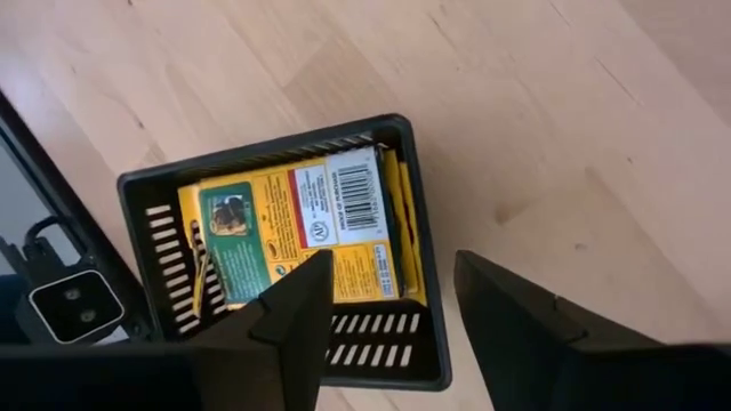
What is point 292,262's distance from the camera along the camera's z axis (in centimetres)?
17.5

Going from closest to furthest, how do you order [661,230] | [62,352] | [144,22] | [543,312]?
[62,352] → [543,312] → [661,230] → [144,22]

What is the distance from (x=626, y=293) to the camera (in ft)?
0.553

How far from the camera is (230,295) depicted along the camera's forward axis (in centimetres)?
19.2

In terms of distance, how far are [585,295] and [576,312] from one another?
12.8cm

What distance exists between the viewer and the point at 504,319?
0.251 feet

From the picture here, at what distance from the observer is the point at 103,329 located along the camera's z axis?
0.816 feet

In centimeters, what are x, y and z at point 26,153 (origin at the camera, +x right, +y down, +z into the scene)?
(-25.9, -3.8, 28.3)

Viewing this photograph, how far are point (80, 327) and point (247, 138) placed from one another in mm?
168

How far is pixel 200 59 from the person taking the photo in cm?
22.1

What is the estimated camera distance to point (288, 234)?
0.569ft

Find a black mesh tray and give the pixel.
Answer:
(417, 228)

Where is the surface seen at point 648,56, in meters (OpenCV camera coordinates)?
(0.116, -0.060, 0.150)

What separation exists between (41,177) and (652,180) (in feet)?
1.279

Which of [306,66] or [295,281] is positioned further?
[306,66]

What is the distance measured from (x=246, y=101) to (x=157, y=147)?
0.077 m

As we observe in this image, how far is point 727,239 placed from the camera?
0.501 ft

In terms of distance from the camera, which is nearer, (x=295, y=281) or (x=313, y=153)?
(x=295, y=281)
